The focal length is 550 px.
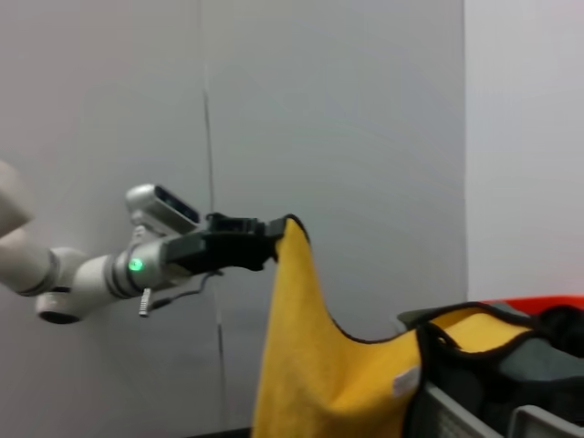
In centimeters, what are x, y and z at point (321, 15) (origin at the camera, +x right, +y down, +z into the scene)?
(3.3, -29.2, 78.8)

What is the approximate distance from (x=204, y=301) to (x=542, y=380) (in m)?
0.455

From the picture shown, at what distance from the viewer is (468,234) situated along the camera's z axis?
0.864 metres

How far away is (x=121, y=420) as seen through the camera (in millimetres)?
758

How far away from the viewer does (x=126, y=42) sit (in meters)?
0.728

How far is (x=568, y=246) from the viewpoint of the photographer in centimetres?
68.2

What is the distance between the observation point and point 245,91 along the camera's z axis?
0.771 metres

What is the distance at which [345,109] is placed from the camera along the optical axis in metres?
0.808

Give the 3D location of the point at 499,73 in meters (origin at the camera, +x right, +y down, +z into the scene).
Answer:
(0.281, -0.206, 0.778)

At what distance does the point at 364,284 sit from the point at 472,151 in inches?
10.24

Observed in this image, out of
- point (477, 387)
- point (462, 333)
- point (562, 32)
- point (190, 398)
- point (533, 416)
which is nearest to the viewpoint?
point (533, 416)

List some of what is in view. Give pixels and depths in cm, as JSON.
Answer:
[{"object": "storage box", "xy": [475, 415], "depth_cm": 44.2}]

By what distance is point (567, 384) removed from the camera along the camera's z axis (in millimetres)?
414

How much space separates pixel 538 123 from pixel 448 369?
374mm

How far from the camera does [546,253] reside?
0.717m

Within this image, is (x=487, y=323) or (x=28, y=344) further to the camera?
(x=28, y=344)

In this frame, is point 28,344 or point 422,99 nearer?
point 28,344

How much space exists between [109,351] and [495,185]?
0.587 m
